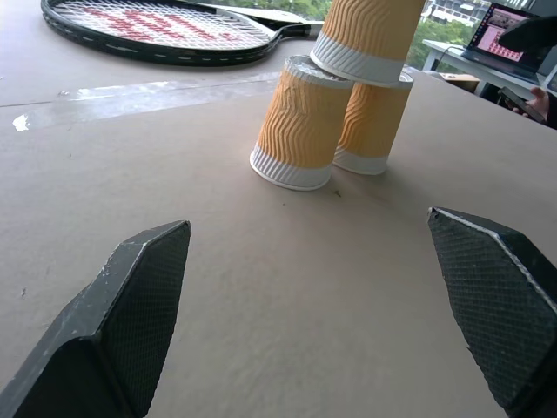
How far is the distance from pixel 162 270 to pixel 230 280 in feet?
0.329

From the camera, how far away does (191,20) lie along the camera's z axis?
54.4 cm

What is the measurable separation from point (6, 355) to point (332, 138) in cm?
22.1

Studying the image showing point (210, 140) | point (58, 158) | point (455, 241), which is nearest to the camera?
point (455, 241)

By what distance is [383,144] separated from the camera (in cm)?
30.5

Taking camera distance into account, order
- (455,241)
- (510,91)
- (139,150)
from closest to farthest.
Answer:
(455,241)
(139,150)
(510,91)

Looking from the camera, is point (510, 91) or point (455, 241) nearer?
point (455, 241)

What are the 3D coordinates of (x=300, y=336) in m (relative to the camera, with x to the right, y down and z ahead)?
(0.010, 0.060, 0.165)

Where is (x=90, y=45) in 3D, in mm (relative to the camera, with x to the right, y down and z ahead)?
(-214, -188, 382)

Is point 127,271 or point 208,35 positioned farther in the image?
point 208,35

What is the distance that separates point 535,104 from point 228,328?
1.177 m

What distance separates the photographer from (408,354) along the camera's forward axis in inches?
6.79

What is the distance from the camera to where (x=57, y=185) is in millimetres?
199

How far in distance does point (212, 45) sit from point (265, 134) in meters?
0.277

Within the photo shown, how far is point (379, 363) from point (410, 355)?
0.064 feet

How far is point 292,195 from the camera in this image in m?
0.259

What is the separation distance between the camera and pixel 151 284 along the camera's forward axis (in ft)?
0.248

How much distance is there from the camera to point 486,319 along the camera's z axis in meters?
0.075

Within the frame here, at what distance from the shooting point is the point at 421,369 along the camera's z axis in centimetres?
16.7

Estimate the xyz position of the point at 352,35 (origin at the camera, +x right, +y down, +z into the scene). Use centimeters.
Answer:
(4.9, -11.9, 22.9)

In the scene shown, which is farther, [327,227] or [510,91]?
[510,91]

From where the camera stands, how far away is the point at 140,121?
28.5cm

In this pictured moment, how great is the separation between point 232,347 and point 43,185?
14.6 cm
